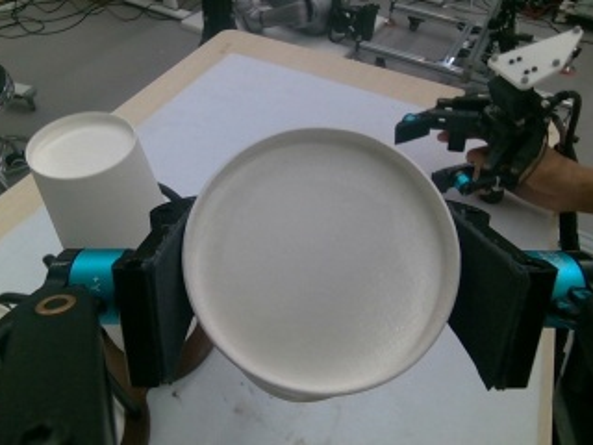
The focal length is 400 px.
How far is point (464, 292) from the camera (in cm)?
9.1
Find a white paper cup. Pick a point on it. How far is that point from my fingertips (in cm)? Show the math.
Where the fingertips would meet: at (312, 248), depth ≈ 11.4 cm
White paper cup: at (93, 177), depth ≈ 18.8 cm
Forward = object depth - fingertip depth = 18.8 - 11.4 = 7.4 cm
Right of the fingertips ≈ -9.6 cm
Down from the fingertips ≈ -2.9 cm
Straight-line distance = sqrt(forward^2 + right^2 + down^2) = sqrt(7.4^2 + (-9.6)^2 + (-2.9)^2) = 12.5 cm
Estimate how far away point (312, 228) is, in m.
0.09
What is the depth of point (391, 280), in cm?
8.6
